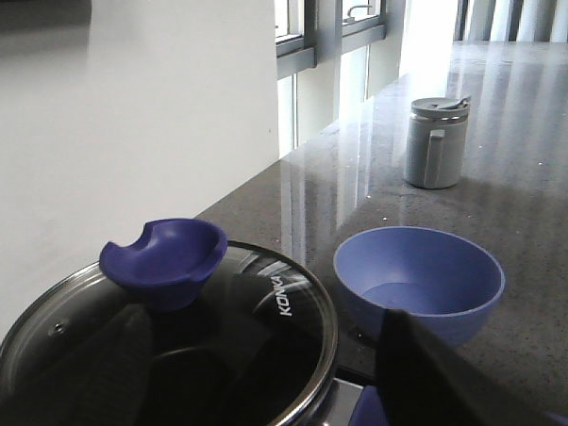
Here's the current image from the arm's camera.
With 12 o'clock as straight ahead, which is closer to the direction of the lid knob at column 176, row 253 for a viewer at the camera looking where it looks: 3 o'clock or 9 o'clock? 9 o'clock
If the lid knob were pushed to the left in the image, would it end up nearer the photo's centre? no
